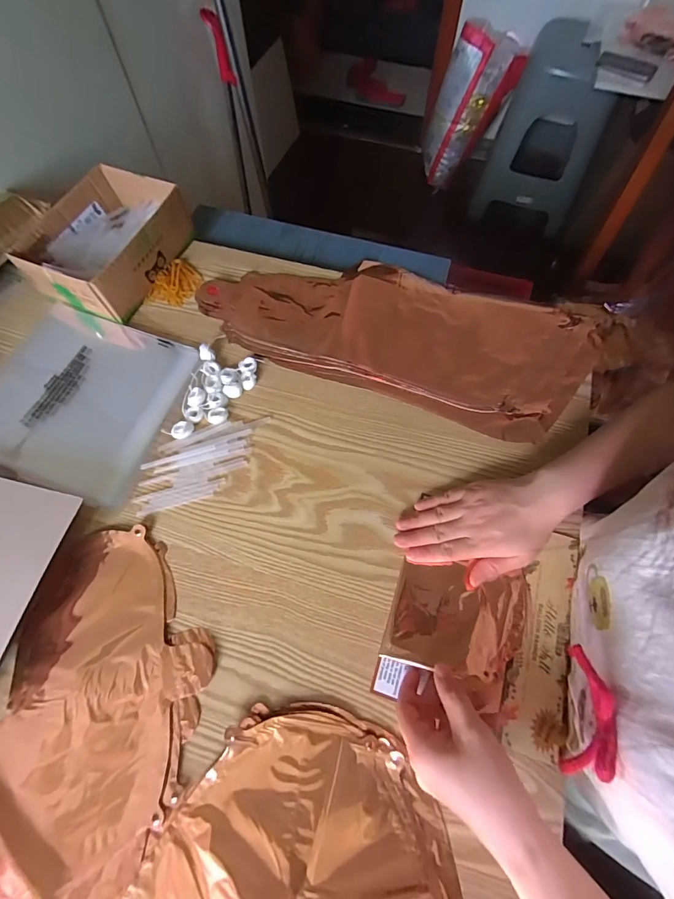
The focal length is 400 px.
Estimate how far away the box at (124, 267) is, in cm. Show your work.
Edges: (162, 179), (65, 303)
True size: about 20.5 cm
Size in the image = sqrt((162 - 65)^2 + (303 - 179)^2) = 157 px
Distance = focal length * true size / size in the image = 400 * 20.5 / 157 = 52.2 cm
